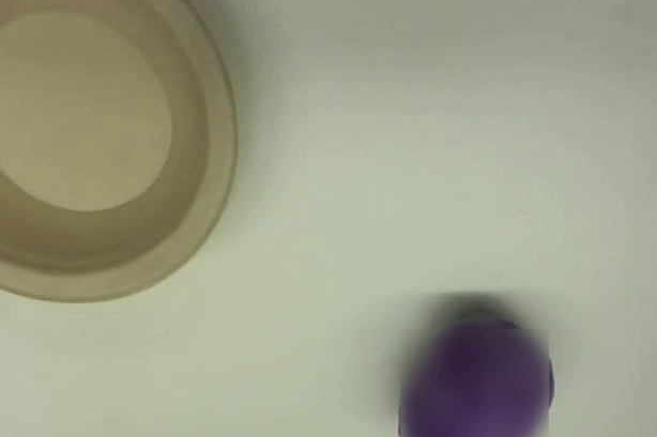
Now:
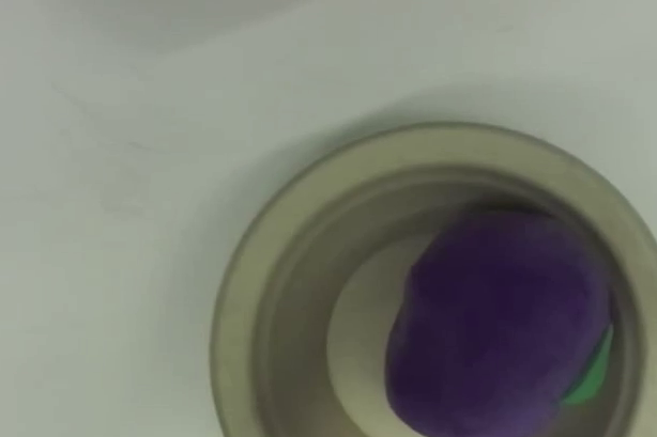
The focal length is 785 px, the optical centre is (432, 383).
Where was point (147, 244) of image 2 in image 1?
out of view
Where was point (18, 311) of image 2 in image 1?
out of view
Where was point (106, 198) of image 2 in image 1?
out of view
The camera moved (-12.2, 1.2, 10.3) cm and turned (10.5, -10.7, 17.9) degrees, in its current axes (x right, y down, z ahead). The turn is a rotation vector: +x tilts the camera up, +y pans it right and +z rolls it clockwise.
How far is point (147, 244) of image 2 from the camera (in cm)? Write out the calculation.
In image 1: out of view, so can't triangulate
Estimated depth: about 28.9 cm
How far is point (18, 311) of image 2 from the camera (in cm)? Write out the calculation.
In image 1: out of view, so can't triangulate
Estimated depth: about 29.4 cm
